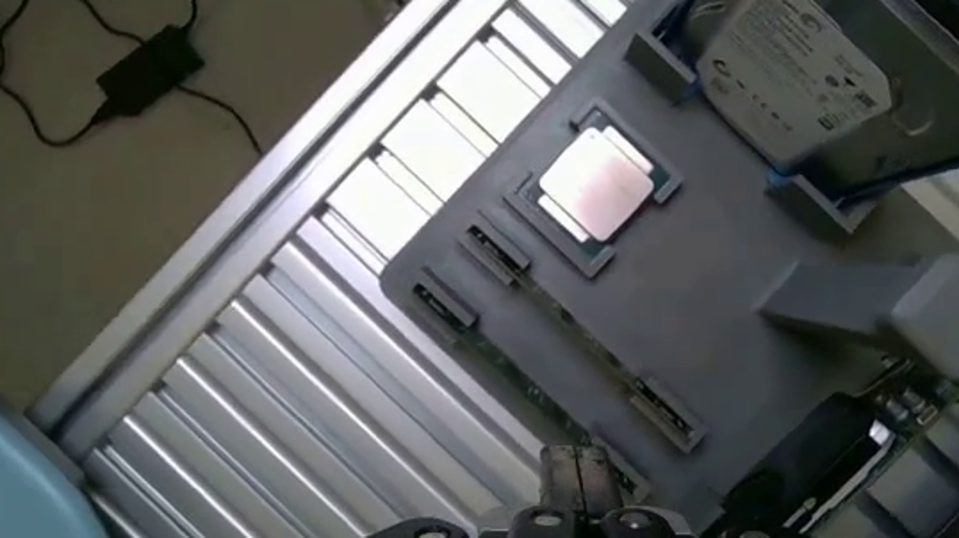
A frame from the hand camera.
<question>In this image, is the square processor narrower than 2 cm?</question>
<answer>no</answer>
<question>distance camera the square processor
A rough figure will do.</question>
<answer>32 cm</answer>
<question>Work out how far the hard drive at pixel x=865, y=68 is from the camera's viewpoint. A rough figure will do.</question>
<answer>22 cm</answer>
